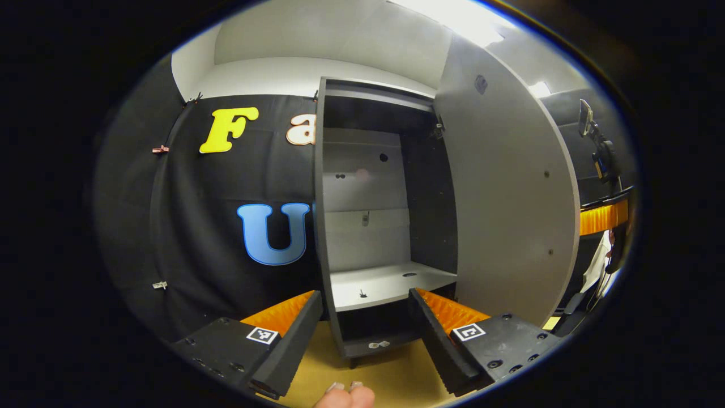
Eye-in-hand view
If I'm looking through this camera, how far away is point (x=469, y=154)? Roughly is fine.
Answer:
38 cm
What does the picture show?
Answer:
A fisheye view of an open, dark-framed cabinet in front of a two-jawed gripper, with large colourful letters on a black cloth to the left.
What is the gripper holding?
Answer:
The gripper isn't holding anything; its jaws are open.
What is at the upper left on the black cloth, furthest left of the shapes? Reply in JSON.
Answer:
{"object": "yellow letter F"}
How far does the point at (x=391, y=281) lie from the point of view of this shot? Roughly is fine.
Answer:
48 cm
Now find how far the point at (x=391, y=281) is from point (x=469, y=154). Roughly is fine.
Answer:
44 cm
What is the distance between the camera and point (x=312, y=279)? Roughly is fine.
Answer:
76 cm
